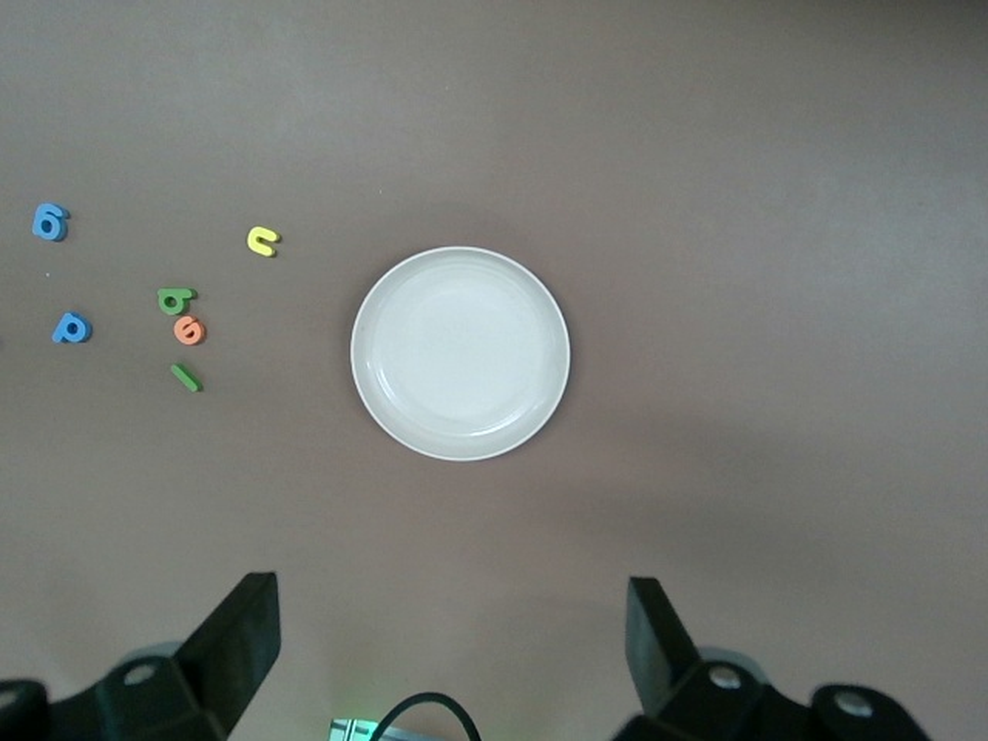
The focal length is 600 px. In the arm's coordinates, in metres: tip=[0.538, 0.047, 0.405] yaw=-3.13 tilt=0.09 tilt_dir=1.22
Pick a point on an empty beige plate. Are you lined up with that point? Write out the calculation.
Empty beige plate: at (460, 352)
Where the gripper would land: (496, 349)
Error right in the picture ≈ -0.033 m
Error up in the picture ≈ -0.003 m
Picture right, in the arm's axes = (cos(yaw), sin(yaw)) = (cos(-3.13), sin(-3.13)) = (-1.000, -0.012)
Picture up, in the arm's axes = (-sin(yaw), cos(yaw)) = (0.012, -1.000)
Move = error right × picture right + error up × picture up = -0.033 × (-1.000, -0.012) + (-0.003) × (0.012, -1.000) = (0.033, 0.003) m
Target = tip + move = (0.538, 0.047) + (0.033, 0.003) = (0.571, 0.050) m
Length of the move = √(0.033² + 0.003²) = 0.033 m
Lined up (within 0.02 m)? 0.033 ≥ 0.02, so no
